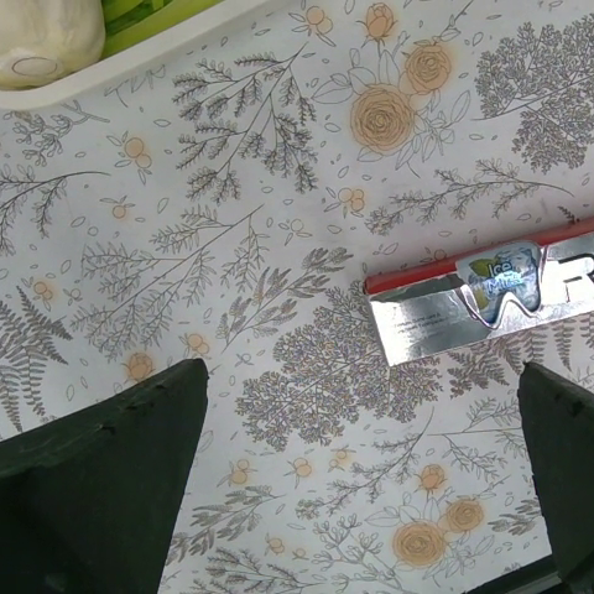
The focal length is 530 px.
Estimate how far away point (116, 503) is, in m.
0.096
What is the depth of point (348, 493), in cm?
38.8
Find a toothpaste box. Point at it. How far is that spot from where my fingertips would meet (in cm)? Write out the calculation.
Where the fingertips would meet: pixel (358, 369), depth ≈ 14.9 cm
Toothpaste box: pixel (457, 302), depth ≈ 31.1 cm
Ahead = object depth − fingertip depth = 31.1 − 14.9 = 16.2 cm
Right of the fingertips ≈ 5.5 cm
Down from the fingertips ≈ -1.9 cm
Total distance = √(ahead² + right² + down²) = √(16.2² + 5.5² + (-1.9)²) = 17.2 cm
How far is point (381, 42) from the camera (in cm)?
31.9
